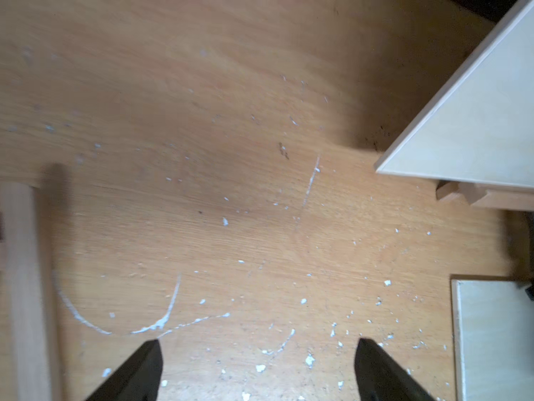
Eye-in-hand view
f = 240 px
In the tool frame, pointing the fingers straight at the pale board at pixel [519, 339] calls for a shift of 340 millimeters right and 180 millimeters down.
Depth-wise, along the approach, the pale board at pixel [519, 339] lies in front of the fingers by 143 millimeters.
